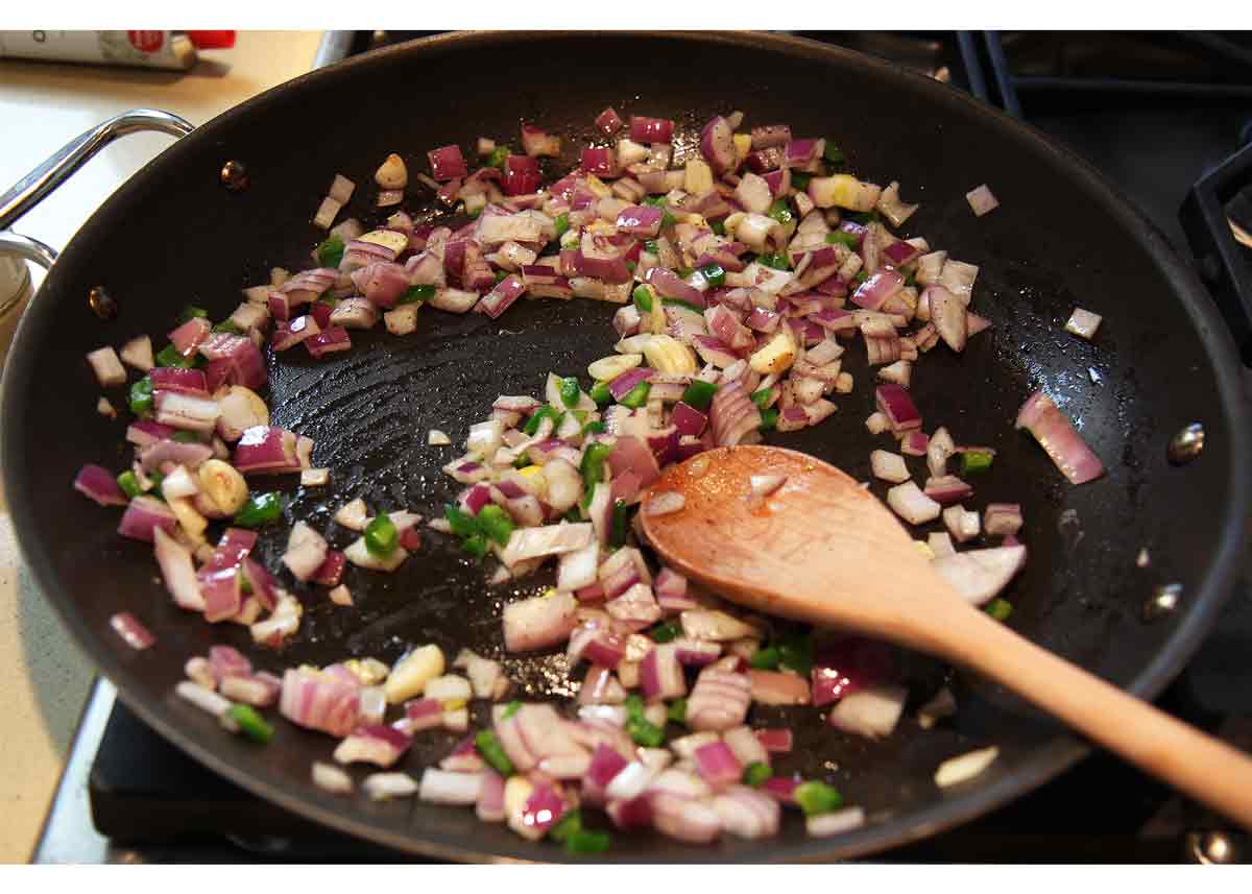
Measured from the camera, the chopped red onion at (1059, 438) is 47.2 centimetres away.
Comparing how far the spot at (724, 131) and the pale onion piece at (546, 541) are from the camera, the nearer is the pale onion piece at (546, 541).
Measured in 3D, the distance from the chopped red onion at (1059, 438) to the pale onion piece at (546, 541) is 13.9 centimetres.
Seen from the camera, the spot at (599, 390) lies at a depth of 48.5 centimetres.
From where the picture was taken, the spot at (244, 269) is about 51.0 centimetres away.
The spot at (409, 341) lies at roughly 50.4 centimetres from the camera.
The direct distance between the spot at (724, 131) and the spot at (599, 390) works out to 10.2 centimetres.
